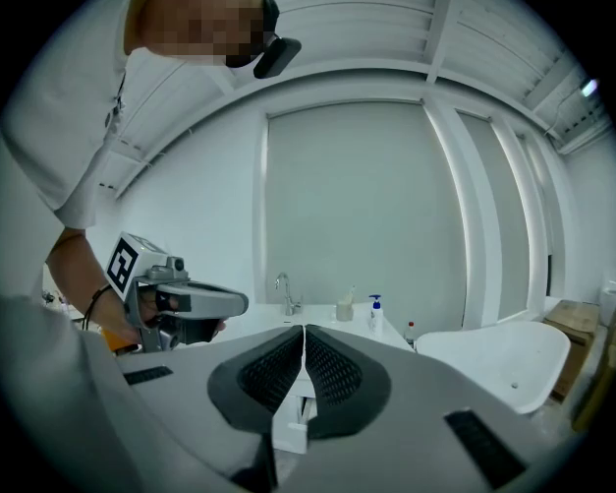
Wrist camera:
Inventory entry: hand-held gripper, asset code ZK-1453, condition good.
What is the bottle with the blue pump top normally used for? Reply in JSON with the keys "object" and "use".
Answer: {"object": "pump bottle", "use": "dispensing liquid such as soap or lotion"}
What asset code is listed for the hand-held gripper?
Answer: ZK-1453
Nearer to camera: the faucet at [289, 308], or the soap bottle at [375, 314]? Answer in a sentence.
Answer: The soap bottle is nearer.
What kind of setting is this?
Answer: It is a white indoor room set up like a bathroom or washing area.
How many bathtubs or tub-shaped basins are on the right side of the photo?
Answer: One
